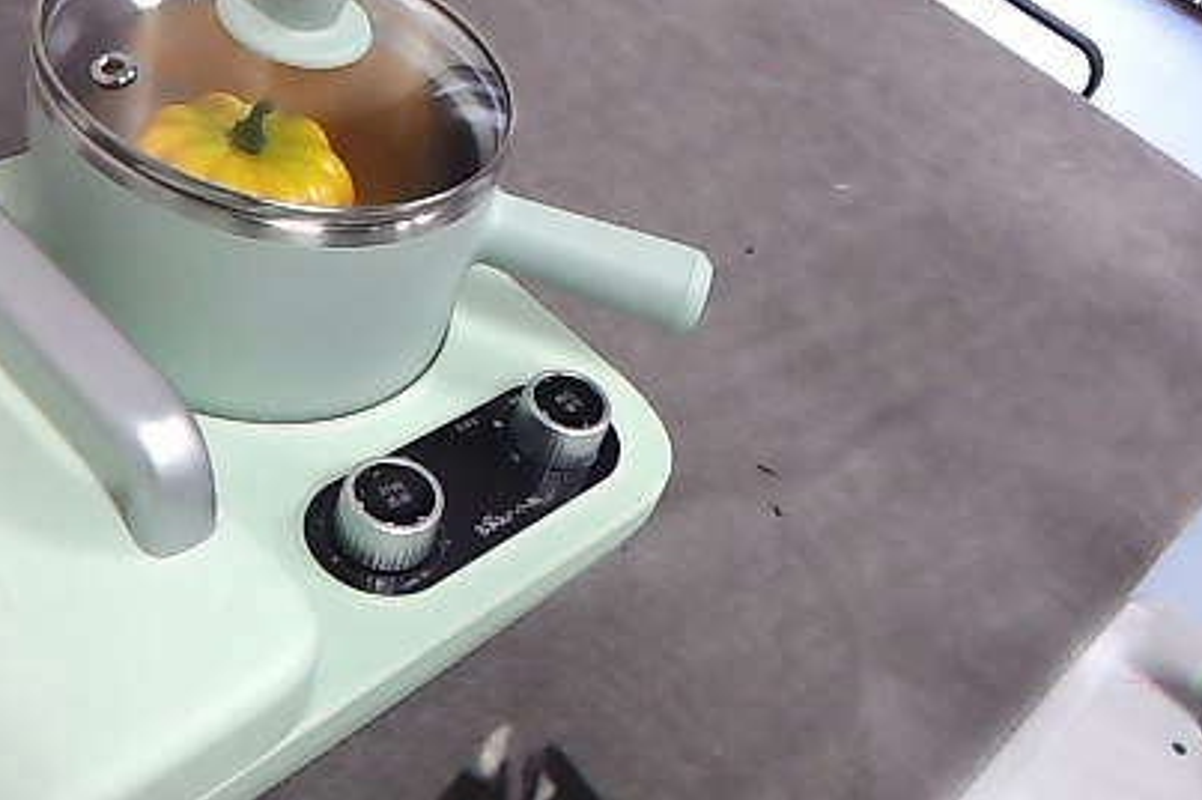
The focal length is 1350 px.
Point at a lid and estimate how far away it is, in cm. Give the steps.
Position in the image: (252, 73)
Edge pixels: (40, 82), (505, 82)
Size in the image = 505 − 40 = 465 px
Actual size ≈ 15.4 cm
Distance from the camera = focal length × actual size / size in the image = 1350 × 15.4 / 465 = 44.7 cm
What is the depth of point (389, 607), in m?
0.419
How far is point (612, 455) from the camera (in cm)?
49.0
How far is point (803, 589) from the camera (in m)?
0.554
